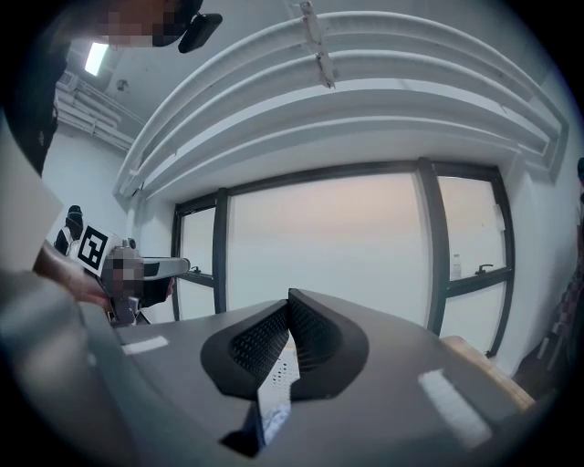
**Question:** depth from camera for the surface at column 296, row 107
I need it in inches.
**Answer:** 25.2 in.

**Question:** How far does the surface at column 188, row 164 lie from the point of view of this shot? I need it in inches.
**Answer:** 42.4 in.

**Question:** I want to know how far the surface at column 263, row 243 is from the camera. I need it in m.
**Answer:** 1.089 m.

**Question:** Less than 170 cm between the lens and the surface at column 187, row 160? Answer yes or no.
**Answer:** Yes.

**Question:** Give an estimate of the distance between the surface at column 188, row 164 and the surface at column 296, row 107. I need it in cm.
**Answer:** 111.5 cm.

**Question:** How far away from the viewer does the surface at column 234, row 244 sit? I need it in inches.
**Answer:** 46.8 in.

